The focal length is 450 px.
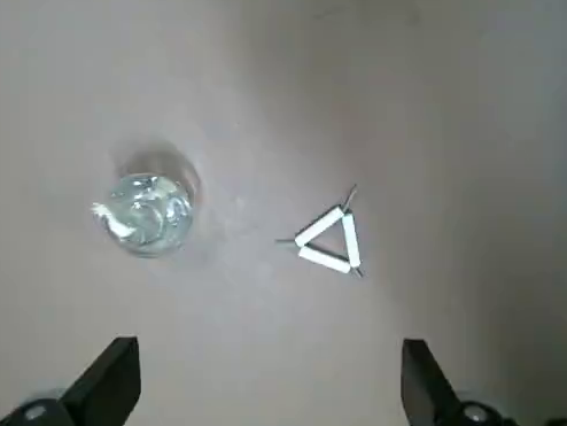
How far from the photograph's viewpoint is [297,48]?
1.290 feet

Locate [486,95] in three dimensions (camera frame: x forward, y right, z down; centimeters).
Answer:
(41.0, 19.1, -11.1)

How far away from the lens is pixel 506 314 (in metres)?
0.484

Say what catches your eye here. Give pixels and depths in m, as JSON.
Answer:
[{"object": "lamp", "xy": [146, 214], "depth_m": 0.380}]

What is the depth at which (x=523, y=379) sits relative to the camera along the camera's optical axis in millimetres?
512

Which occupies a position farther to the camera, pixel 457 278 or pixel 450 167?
pixel 457 278

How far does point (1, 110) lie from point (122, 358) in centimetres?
37.1

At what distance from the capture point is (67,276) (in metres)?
0.458

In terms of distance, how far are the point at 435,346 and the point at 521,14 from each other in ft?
1.141

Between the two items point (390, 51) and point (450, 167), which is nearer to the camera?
point (390, 51)

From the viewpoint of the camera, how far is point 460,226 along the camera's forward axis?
45.0cm

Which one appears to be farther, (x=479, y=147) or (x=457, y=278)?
(x=457, y=278)

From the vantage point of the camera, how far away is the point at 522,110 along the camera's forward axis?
415mm

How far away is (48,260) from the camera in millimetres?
452

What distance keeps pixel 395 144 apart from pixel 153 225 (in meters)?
0.234

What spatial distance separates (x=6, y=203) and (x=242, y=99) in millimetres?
249

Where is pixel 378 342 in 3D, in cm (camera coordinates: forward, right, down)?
(49.1, 10.4, 14.3)

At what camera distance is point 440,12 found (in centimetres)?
38.6
